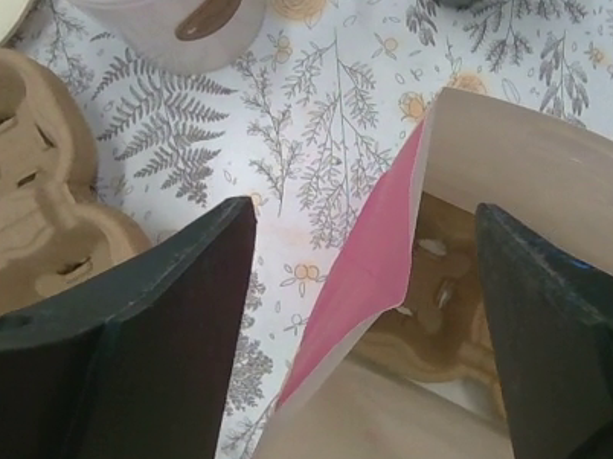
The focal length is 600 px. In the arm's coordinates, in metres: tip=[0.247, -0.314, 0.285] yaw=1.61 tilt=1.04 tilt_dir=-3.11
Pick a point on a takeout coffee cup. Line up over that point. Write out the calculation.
Takeout coffee cup: at (191, 14)
Spot straight below the gripper: (364, 231)
Offset right in the picture ≈ -0.095 m
Offset up in the picture ≈ 0.115 m
Picture right, in the arm's axes = (cos(yaw), sin(yaw)) = (cos(1.61), sin(1.61)) = (-0.039, 0.999)
Picture up, in the arm's axes = (-sin(yaw), cos(yaw)) = (-0.999, -0.039)
Move = offset right × picture right + offset up × picture up = -0.095 × (-0.039, 0.999) + 0.115 × (-0.999, -0.039) = (-0.111, -0.099) m
Target = tip + move = (0.247, -0.314) + (-0.111, -0.099) = (0.136, -0.413) m
Length of the move = √((-0.111)² + (-0.099)²) = 0.149 m
Lined up before moving (within 0.02 m)? 0.149 ≥ 0.02, so no
